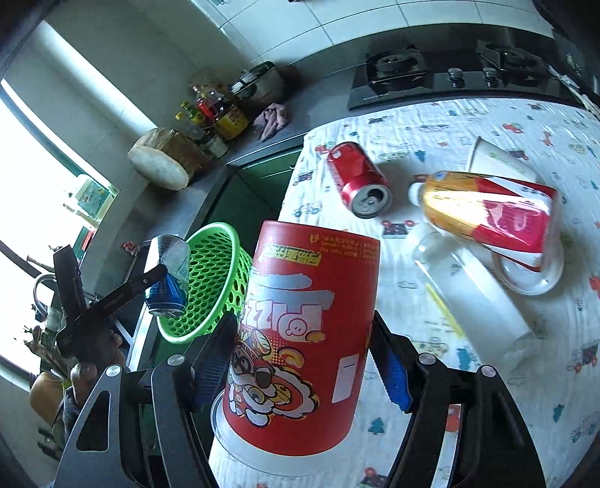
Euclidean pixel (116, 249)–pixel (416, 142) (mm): 1136
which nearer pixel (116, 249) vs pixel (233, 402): pixel (233, 402)
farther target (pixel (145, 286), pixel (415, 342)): pixel (145, 286)
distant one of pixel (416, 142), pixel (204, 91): pixel (204, 91)
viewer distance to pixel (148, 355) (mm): 488
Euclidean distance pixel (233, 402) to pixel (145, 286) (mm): 206
